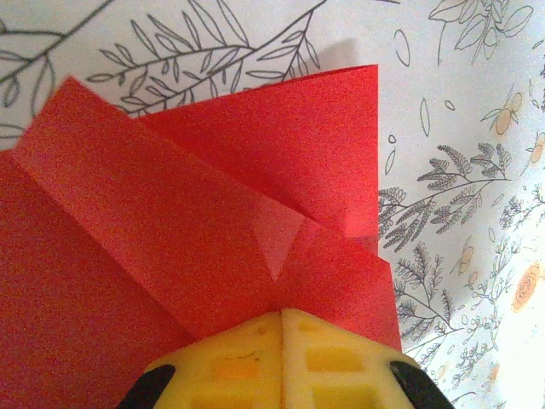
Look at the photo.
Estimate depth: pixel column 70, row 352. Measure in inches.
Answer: approx. 2.5 inches
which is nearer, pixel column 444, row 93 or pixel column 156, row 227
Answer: pixel column 156, row 227
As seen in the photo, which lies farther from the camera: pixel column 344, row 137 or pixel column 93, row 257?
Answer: pixel column 344, row 137
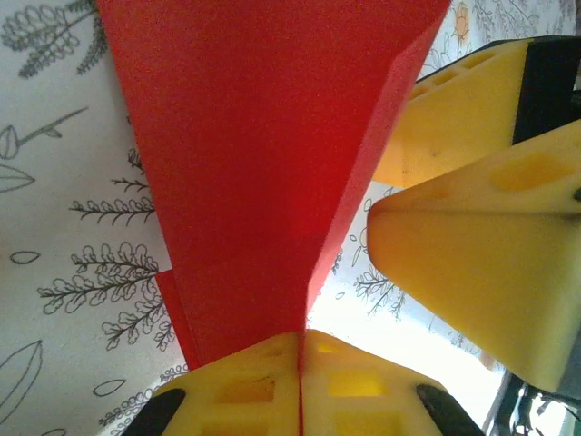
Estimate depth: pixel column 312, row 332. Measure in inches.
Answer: approx. 3.5 inches
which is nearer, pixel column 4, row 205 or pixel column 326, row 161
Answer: pixel column 4, row 205
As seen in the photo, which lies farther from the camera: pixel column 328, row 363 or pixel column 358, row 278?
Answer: pixel column 358, row 278
